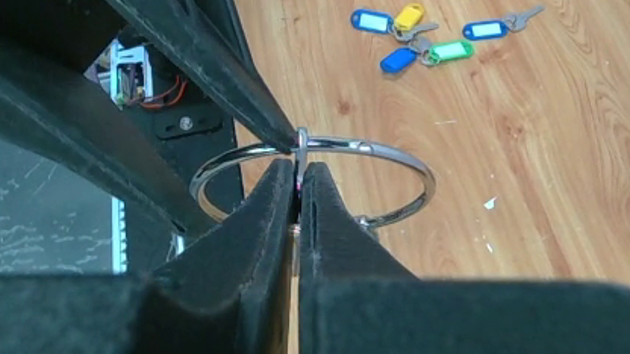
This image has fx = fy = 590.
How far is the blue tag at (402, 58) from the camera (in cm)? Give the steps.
Actual size ~ 4.3 cm
Edge pixels: (381, 69), (415, 52)
Apparent size = sqrt((415 - 381)**2 + (69 - 52)**2) = 38 px
Distance = focal length * actual size / apparent size = 590 * 4.3 / 38 = 66.8 cm
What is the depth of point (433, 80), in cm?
62.5
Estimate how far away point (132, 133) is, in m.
0.174
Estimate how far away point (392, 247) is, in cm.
53.9
